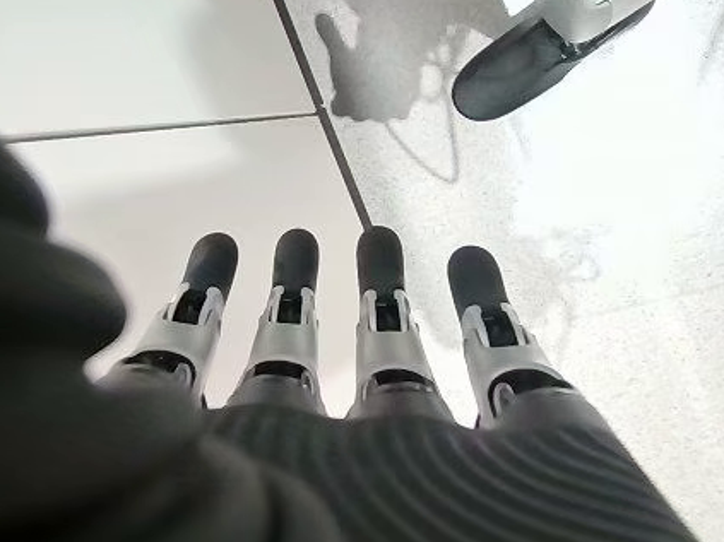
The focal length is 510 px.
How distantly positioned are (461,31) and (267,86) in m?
0.21

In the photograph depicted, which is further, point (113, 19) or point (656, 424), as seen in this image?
point (656, 424)

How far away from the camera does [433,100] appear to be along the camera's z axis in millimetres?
515

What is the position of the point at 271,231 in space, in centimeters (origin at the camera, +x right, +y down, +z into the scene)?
(-6.1, -2.7, 33.8)

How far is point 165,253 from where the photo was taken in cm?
24.1

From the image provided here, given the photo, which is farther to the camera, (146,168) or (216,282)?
(146,168)

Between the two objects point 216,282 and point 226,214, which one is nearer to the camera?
point 216,282

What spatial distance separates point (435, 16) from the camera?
49.2 cm

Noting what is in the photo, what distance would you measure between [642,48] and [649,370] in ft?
1.00

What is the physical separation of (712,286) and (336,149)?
1.224 feet

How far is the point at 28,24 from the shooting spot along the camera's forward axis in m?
0.20

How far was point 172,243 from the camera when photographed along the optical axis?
9.73 inches

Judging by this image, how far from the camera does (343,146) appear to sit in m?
0.55

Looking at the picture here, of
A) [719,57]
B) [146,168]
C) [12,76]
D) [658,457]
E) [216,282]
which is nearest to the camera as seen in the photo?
[216,282]

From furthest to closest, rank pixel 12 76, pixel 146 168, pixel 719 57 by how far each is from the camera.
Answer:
pixel 719 57, pixel 146 168, pixel 12 76

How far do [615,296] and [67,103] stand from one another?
50.7 cm

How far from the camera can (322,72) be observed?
1.729 feet

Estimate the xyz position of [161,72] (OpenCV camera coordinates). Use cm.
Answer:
(-11.5, -11.4, 27.8)

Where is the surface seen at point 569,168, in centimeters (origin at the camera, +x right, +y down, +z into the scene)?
(19.3, -9.8, 51.1)

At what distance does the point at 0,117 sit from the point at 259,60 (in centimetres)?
24.6

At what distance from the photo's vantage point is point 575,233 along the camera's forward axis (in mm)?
528

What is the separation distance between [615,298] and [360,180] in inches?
10.90

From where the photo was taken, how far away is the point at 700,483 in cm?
57.0
